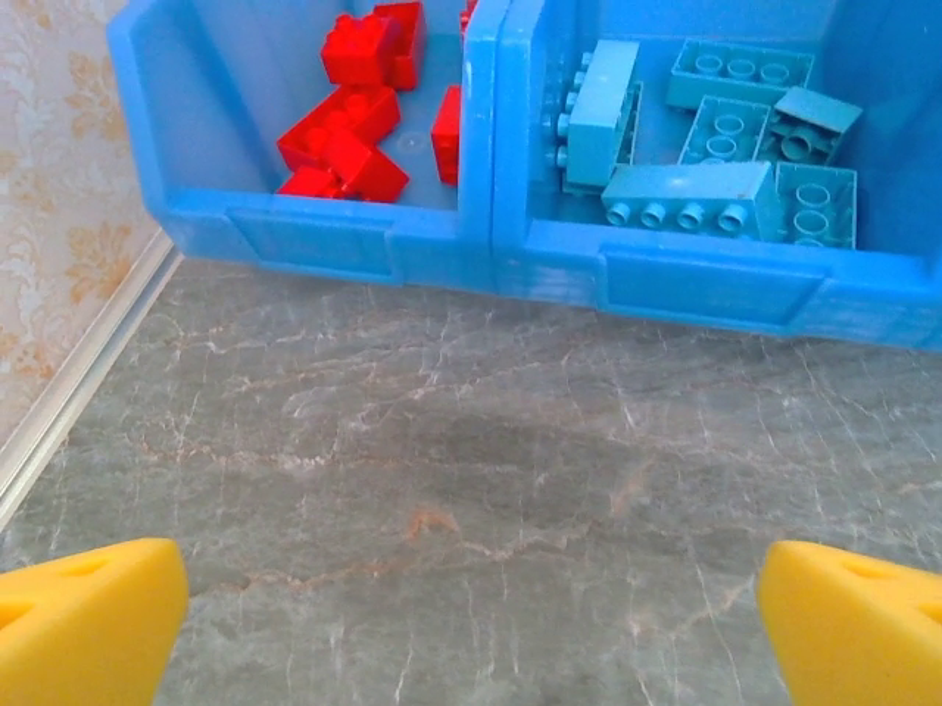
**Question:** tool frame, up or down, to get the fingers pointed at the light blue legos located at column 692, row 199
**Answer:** Up

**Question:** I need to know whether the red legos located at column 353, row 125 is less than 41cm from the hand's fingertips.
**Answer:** Yes

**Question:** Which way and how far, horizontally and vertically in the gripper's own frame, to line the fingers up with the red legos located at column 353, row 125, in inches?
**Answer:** 2.5in left; 1.9in up

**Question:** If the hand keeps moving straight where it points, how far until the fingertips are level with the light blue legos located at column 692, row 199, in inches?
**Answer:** 6.2in

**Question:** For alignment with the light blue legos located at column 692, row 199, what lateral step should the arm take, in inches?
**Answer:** 3.3in right

